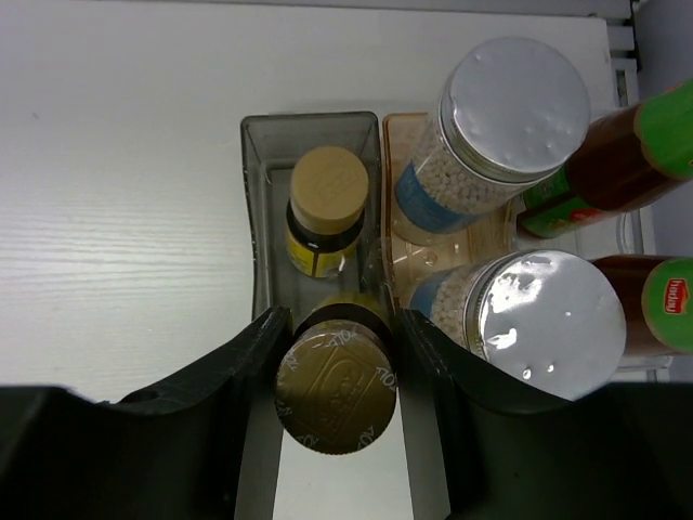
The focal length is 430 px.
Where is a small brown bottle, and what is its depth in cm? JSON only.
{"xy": [337, 393], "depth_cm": 9.6}
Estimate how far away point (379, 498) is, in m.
0.071
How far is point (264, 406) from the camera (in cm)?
6.4
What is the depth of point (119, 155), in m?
0.299
